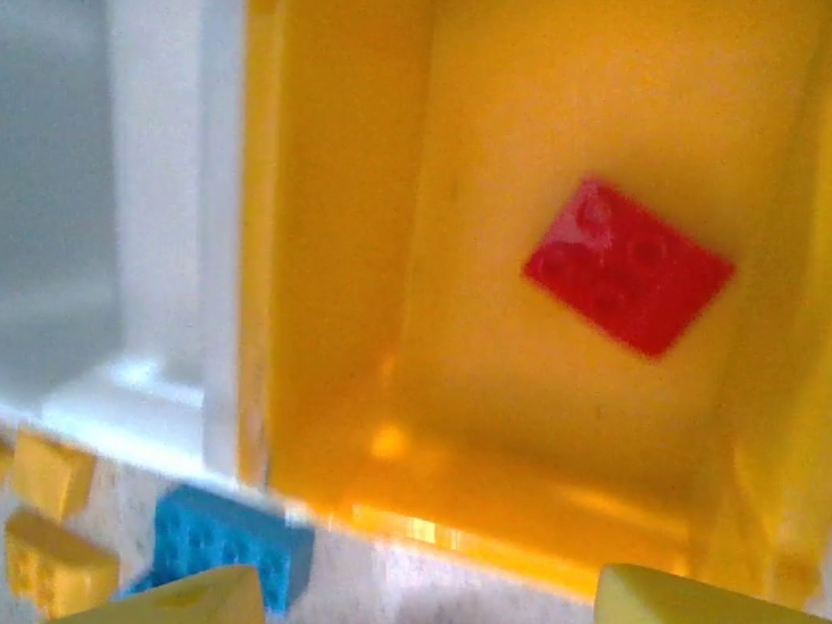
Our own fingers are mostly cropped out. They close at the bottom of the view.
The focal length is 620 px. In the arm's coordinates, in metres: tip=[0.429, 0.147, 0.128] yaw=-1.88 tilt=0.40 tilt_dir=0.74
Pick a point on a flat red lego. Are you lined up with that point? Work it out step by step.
Flat red lego: at (631, 267)
Where the gripper would land: (549, 386)
Gap right in the picture ≈ 0.023 m
Gap up in the picture ≈ 0.040 m
Picture right, in the arm's axes = (cos(yaw), sin(yaw)) = (cos(-1.88), sin(-1.88)) = (-0.304, -0.953)
Picture up, in the arm's axes = (-sin(yaw), cos(yaw)) = (0.953, -0.304)
Move = gap right × picture right + gap up × picture up = 0.023 × (-0.304, -0.953) + 0.040 × (0.953, -0.304) = (0.031, -0.034) m
Target = tip + move = (0.429, 0.147) + (0.031, -0.034) = (0.460, 0.113) m
Distance to move = √(0.031² + (-0.034)²) = 0.046 m
Lined up (within 0.02 m)? 0.046 ≥ 0.02, so no
